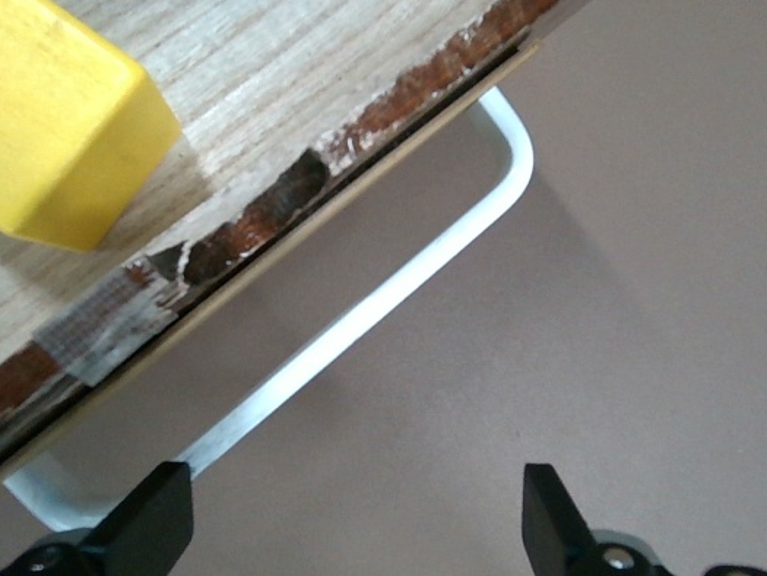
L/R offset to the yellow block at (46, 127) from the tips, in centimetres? Best guess: 6.6 cm to the left.
